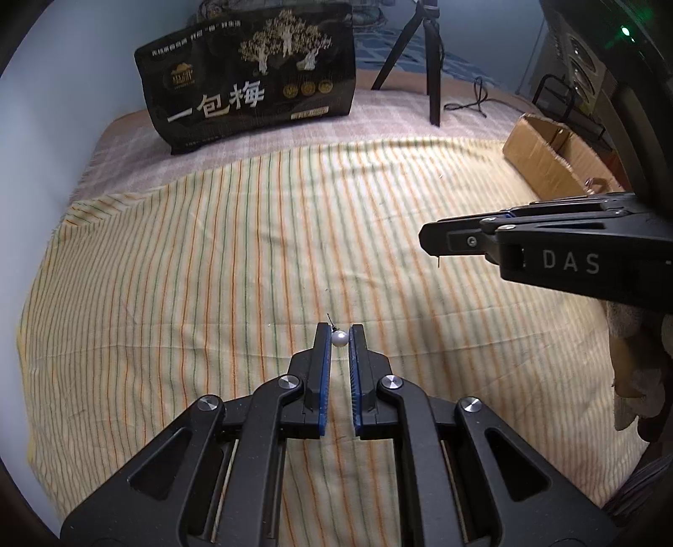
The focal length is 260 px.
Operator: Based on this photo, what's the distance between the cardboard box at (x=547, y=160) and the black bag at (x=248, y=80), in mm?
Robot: 330 millimetres.
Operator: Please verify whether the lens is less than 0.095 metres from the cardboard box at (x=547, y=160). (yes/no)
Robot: No.
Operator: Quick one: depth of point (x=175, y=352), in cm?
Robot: 13.9 centimetres.
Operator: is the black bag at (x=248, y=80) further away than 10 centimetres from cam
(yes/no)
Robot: Yes.
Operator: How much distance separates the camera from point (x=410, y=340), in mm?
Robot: 153 millimetres.
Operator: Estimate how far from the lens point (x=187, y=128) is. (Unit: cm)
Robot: 22.5 centimetres.
